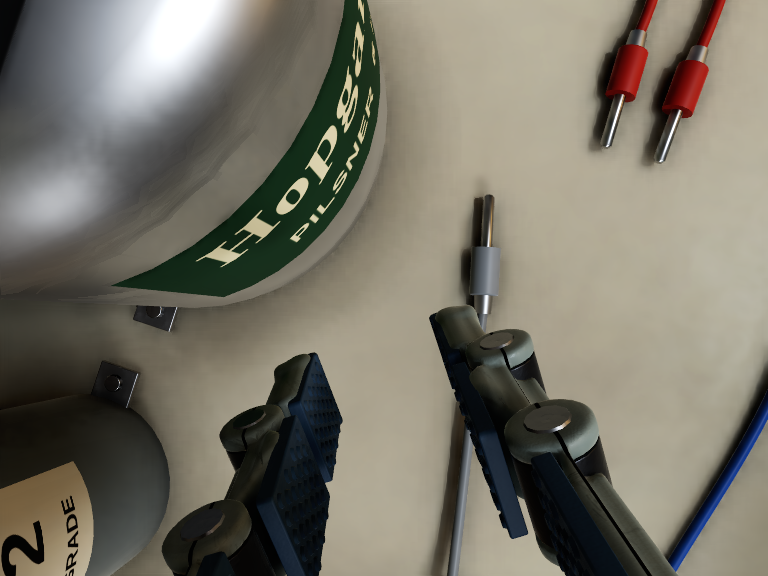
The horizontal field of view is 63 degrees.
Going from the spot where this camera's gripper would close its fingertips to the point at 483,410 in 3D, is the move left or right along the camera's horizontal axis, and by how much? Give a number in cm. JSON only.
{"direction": "right", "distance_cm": 1.9}

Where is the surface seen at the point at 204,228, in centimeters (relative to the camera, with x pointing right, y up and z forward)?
(-5.3, 1.8, 18.4)

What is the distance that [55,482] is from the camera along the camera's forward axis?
26.5 centimetres

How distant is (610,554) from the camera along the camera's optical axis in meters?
0.077

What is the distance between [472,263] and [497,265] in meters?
0.013

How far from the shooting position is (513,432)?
0.108 meters

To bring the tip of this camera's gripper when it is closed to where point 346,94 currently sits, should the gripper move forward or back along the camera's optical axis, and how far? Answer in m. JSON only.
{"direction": "forward", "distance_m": 0.050}

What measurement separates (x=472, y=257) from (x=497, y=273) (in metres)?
0.016

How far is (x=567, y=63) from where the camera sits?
1.152 ft

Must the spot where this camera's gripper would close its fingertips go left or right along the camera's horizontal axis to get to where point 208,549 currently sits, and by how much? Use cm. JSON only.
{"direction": "left", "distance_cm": 3.1}

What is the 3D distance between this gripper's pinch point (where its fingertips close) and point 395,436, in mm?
190

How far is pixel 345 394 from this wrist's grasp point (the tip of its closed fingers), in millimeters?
190

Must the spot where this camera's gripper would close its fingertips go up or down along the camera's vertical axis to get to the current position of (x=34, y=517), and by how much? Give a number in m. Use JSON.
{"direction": "down", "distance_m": 0.061}

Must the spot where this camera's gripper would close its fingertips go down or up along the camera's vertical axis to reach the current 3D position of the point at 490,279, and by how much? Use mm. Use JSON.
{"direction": "up", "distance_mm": 35}

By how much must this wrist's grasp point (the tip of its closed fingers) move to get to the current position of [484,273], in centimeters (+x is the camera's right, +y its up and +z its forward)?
(5.3, 3.8, 16.6)

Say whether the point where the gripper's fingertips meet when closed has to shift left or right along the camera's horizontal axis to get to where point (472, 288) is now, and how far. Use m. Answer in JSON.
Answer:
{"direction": "right", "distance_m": 0.047}

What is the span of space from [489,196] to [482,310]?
63mm

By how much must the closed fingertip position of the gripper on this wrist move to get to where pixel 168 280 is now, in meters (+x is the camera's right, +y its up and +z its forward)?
(-0.075, 0.033, 0.046)

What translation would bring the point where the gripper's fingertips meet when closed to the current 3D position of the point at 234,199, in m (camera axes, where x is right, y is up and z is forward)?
(-0.045, 0.056, 0.015)

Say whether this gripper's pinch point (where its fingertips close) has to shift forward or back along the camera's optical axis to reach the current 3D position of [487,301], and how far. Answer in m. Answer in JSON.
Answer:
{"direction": "forward", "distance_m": 0.169}
